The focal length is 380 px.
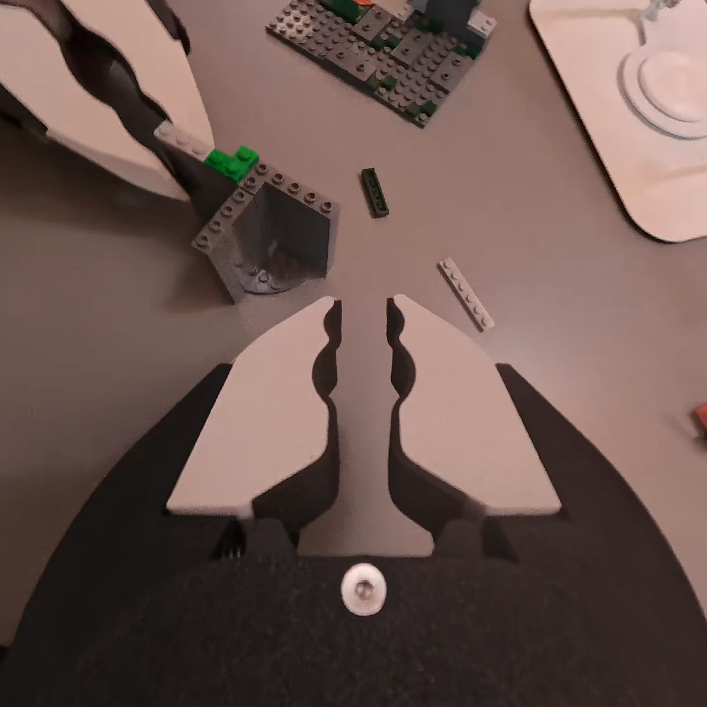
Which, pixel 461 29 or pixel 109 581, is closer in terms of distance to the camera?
pixel 109 581

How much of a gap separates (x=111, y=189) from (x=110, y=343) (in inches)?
3.57

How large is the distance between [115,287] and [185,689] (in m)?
0.20

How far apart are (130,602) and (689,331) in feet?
0.99

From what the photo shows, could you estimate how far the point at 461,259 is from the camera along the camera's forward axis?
22.4 centimetres

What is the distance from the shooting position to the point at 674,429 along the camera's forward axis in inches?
8.47

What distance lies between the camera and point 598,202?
0.24 metres

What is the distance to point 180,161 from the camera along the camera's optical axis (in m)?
0.16

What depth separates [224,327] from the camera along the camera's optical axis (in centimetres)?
20.3

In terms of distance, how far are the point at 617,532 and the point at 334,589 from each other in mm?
45

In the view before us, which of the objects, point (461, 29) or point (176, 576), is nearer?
point (176, 576)

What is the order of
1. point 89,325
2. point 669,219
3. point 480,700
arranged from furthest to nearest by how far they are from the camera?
point 669,219, point 89,325, point 480,700

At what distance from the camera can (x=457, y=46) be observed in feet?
0.82

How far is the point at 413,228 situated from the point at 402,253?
0.061 ft

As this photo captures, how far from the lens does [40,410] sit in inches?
7.35

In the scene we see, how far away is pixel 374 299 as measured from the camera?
0.702ft

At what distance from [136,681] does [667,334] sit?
0.29 meters

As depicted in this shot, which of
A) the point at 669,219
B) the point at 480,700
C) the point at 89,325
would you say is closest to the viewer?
the point at 480,700

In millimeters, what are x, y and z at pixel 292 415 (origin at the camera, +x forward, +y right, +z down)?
(82, -13, 12)

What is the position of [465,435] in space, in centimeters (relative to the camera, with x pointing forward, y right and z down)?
(7.7, 2.3, 1.6)

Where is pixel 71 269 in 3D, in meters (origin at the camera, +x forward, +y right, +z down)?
(0.201, -0.149, -0.046)

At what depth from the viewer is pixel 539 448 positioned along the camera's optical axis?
0.07 m

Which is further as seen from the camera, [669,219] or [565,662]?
[669,219]
